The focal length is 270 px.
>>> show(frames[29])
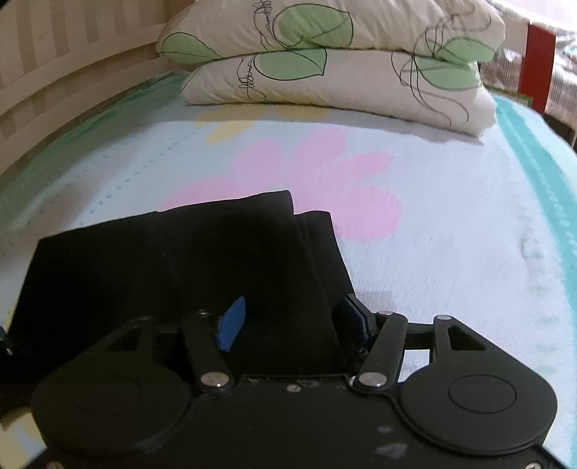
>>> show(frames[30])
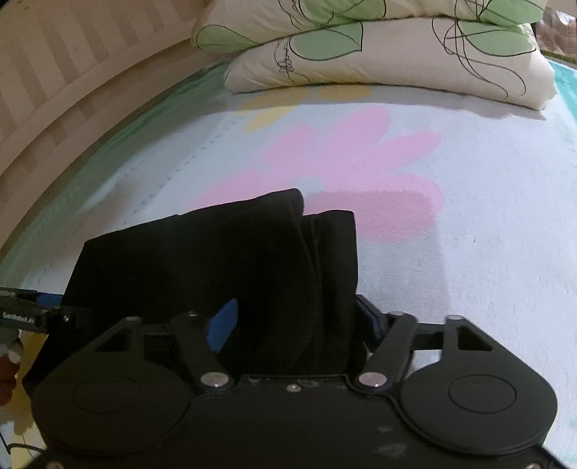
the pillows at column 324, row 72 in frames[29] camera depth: 37 cm
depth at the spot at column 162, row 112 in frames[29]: 54 cm
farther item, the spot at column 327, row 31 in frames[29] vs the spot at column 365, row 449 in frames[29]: The spot at column 327, row 31 in frames[29]
